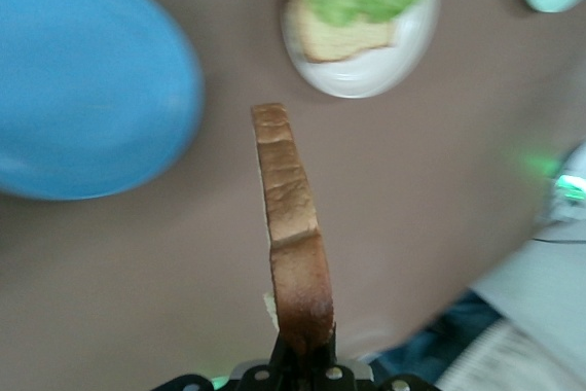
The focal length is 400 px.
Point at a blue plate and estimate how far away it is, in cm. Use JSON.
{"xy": [101, 83], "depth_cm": 35.3}
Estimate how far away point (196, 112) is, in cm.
41.7
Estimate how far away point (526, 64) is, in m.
0.681
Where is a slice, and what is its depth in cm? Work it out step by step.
Position in the image: (298, 259)
Endpoints: (268, 233), (318, 226)
Apparent size = √((318 − 268)² + (233 − 226)²) = 50 px
Physical size ≈ 1.6 cm
Distance = focal length × physical size / apparent size = 400 × 1.6 / 50 = 12.8 cm
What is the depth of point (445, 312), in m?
0.996
